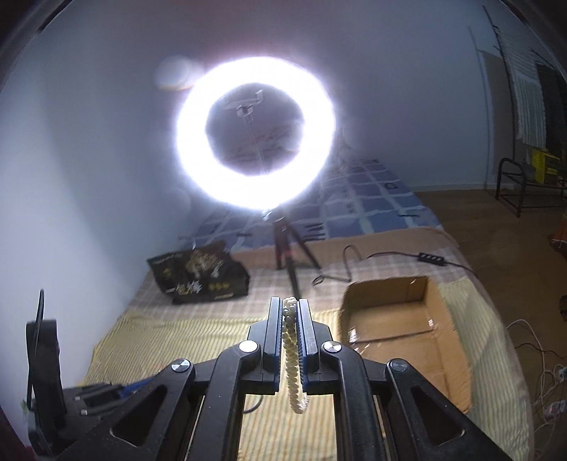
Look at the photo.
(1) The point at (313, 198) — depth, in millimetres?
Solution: 962 mm
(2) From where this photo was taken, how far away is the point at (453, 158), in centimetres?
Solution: 129.6 cm
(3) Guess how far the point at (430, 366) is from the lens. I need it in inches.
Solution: 9.6 in
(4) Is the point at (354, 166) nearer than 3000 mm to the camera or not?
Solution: yep
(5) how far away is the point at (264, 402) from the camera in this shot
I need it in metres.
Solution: 0.279 m
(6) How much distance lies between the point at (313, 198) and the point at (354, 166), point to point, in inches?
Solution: 22.1 in
